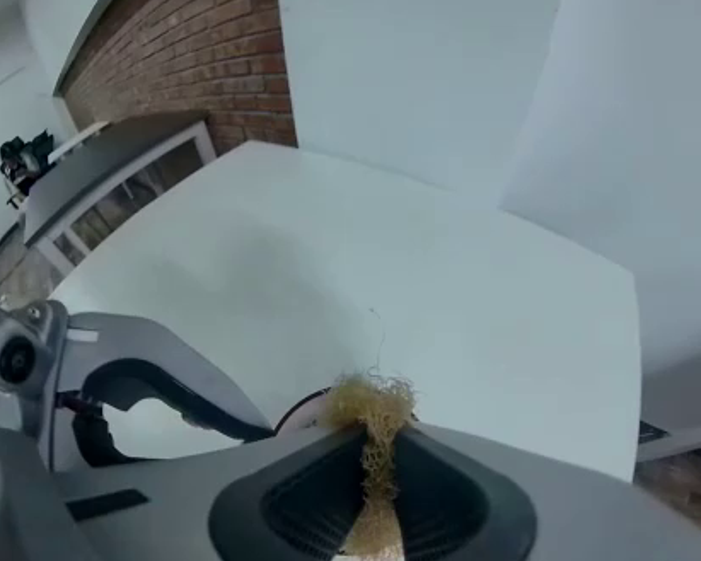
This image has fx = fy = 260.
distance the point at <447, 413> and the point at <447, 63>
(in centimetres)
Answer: 39.0 cm
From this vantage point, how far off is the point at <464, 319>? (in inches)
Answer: 9.8 in
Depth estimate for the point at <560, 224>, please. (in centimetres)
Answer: 31.8 cm
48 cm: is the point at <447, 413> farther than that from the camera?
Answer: no
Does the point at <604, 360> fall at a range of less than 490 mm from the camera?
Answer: yes
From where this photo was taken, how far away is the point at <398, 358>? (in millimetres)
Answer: 230 mm
